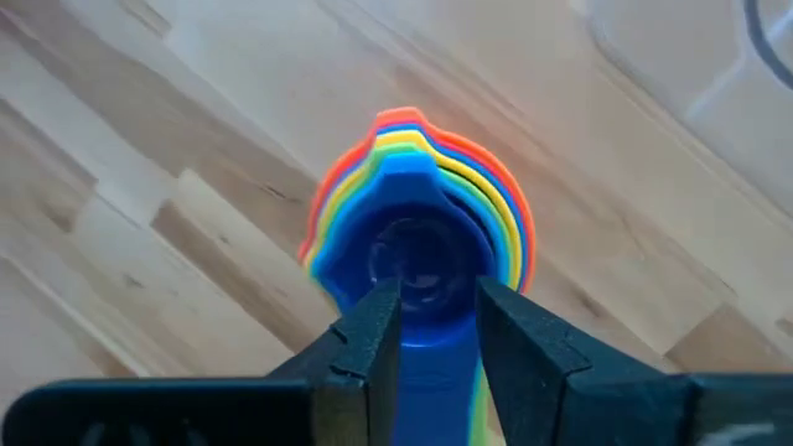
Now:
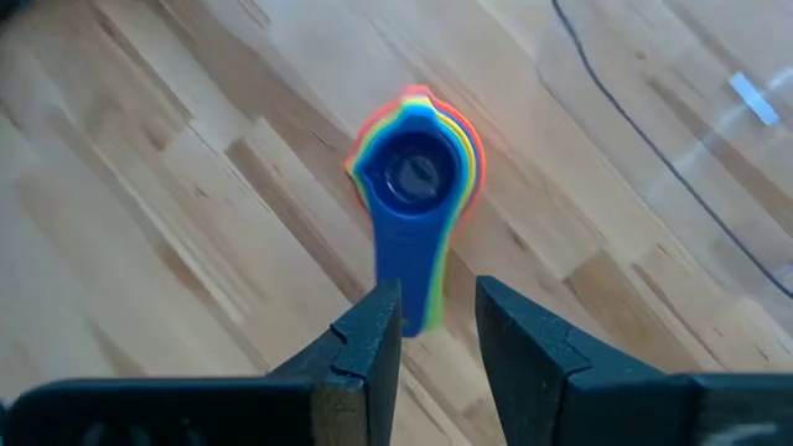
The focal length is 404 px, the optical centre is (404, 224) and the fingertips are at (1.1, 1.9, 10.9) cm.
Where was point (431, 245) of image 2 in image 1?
[465, 387]
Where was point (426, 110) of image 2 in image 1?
[419, 161]
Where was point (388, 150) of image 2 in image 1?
[363, 233]
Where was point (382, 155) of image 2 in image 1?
[354, 243]
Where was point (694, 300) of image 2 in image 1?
out of view
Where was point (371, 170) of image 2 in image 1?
[338, 271]
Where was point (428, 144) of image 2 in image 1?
[430, 214]
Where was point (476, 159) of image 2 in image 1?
[519, 227]
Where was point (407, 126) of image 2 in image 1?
[388, 195]
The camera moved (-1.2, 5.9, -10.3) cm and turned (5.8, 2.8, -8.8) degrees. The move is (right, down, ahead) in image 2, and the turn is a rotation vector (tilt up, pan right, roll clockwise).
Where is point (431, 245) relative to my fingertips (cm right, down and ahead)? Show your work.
Same point in image 1: (465, 387)
Lens distortion: small
Corrected for the turn = (465, 387) rotated by (-5.8, -2.8, 8.8) degrees = (418, 442)
Disparity in y = 442 − 245 = 197 px
Pixels from centre = 442 − 224 = 218 px
Depth = (focal length × move down − pixels from centre × move ahead) / disparity = (404 × 5.9 − 218 × (-10.3)) / 197 = (2383.6 − (-2245.4)) / 197 = 4629 / 197 = 23.5 cm
Right of the camera = (x − centre x) × depth / focal length = (431 − 404) × 23.5 / 404 = 1.6 cm
Down from the camera = (y − centre y) × depth / focal length = (245 − 224) × 23.5 / 404 = 1.2 cm
Offset = (right, down, depth) − fingertips = (1.6, 1.2, 23.5) − (1.1, 1.9, 10.9) = (0.5, -0.7, 12.6) cm
Between the fingers? no
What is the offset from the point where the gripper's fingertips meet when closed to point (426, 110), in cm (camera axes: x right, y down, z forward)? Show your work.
Same point in image 1: (419, 161)
Lens distortion: small
Corrected for the turn = (419, 161) rotated by (-5.8, -2.8, 8.8) degrees = (405, 204)
Disparity in y = 204 − 110 = 94 px
Pixels from centre = 204 − 224 = -20 px
Depth = (focal length × move down − pixels from centre × move ahead) / disparity = (404 × 5.9 − (-20) × (-10.3)) / 94 = (2383.6 − 206) / 94 = 2177.6 / 94 = 23.2 cm
Right of the camera = (x − centre x) × depth / focal length = (426 − 404) × 23.2 / 404 = 1.3 cm
Down from the camera = (y − centre y) × depth / focal length = (110 − 224) × 23.2 / 404 = -6.5 cm
Offset = (right, down, depth) − fingertips = (1.3, -6.5, 23.2) − (1.1, 1.9, 10.9) = (0.2, -8.4, 12.3) cm
Between the fingers? no
